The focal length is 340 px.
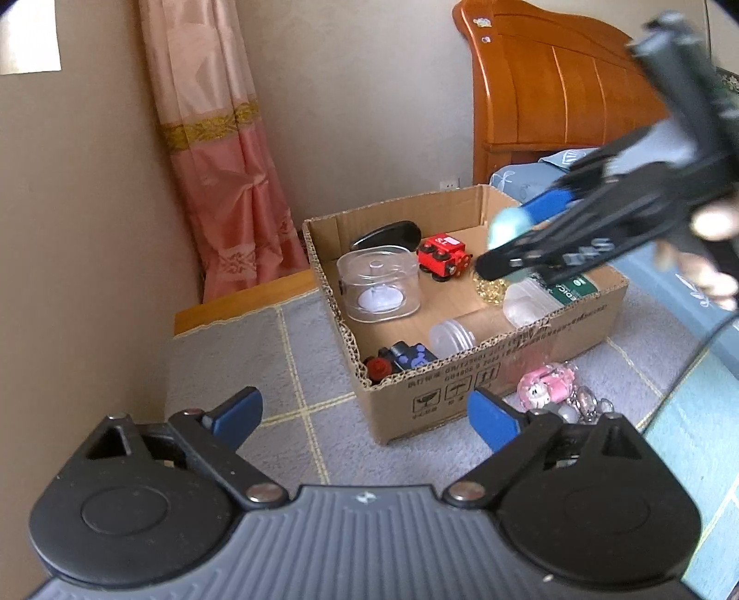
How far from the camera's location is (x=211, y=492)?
5.6cm

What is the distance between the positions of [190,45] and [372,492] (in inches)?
28.67

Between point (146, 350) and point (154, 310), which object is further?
point (154, 310)

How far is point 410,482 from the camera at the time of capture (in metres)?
0.22

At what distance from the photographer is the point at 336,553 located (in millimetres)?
44

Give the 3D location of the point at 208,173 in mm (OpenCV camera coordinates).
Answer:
(-332, -288, 632)

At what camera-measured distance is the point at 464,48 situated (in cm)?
87.9

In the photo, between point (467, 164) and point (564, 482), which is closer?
point (564, 482)

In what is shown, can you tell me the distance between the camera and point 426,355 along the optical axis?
0.811ft

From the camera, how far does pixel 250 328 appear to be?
349mm

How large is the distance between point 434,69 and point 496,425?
1.17m

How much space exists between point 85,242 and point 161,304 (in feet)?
0.69

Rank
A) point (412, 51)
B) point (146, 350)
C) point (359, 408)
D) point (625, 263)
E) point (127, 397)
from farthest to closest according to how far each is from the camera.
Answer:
point (412, 51) → point (625, 263) → point (146, 350) → point (127, 397) → point (359, 408)

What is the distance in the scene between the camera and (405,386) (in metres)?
0.20

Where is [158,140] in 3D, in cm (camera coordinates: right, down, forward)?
(-44.2, -36.3, 57.1)

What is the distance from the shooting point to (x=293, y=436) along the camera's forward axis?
251mm

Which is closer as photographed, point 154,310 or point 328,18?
point 154,310

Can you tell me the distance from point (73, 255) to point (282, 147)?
82.0 centimetres

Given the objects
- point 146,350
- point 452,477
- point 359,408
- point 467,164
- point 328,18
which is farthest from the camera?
point 467,164

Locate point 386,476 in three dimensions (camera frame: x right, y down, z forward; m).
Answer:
(0.014, 0.116, 0.222)

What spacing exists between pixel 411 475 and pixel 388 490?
18.1cm

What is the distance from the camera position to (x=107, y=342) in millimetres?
294

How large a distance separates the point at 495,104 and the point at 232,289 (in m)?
0.92
